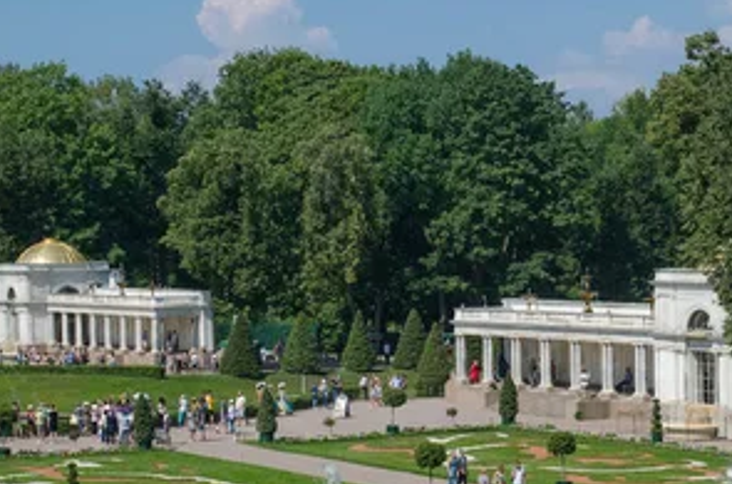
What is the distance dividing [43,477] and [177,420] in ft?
60.3

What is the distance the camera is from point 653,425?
66.4m

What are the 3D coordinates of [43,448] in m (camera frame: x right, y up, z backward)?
(-11.96, -7.65, -68.26)

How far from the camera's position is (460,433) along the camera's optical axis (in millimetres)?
70510

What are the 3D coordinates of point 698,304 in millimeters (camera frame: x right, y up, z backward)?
(12893, -2395, -70414)

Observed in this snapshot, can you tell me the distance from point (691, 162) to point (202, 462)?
25.8m

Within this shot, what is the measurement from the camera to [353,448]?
216 feet

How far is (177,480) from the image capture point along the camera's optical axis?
57917 millimetres

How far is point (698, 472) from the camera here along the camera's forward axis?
57083mm

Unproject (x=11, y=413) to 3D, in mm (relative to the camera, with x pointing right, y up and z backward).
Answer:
(-13737, -6648, -71407)

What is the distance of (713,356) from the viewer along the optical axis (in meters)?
69.7

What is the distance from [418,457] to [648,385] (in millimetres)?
27776

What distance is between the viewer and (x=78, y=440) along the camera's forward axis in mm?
70852

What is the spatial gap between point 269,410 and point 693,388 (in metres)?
16.5

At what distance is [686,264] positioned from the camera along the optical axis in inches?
2898

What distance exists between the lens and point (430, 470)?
5318 centimetres
